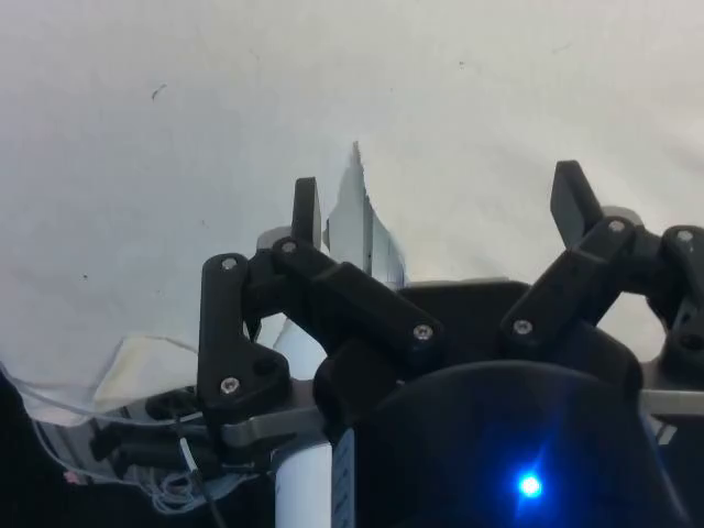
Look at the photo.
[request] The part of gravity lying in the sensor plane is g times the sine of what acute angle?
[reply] 43 deg
